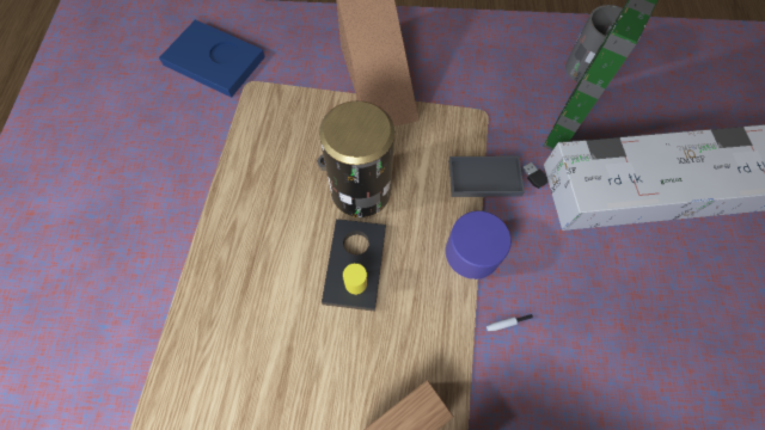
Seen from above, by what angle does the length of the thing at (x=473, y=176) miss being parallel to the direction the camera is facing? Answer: 88°
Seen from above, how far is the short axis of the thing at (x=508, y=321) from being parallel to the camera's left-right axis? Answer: 73°
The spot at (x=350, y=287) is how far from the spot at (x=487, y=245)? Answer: 5.3 in
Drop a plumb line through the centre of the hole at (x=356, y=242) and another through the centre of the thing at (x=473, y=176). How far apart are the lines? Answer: 6.5 in
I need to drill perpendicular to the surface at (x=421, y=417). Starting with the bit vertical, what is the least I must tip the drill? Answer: 0°
